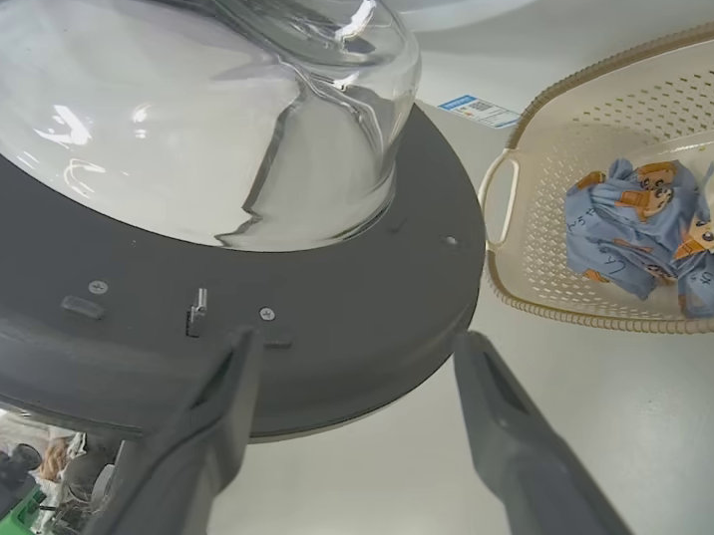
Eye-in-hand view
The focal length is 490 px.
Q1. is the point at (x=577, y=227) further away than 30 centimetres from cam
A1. Yes.

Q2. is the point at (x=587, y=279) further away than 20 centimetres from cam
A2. Yes.

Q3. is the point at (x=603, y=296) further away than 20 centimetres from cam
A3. Yes.

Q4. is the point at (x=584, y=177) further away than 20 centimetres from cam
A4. Yes.

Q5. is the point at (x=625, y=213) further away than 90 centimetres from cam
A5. No.

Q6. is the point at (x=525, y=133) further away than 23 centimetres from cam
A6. Yes.

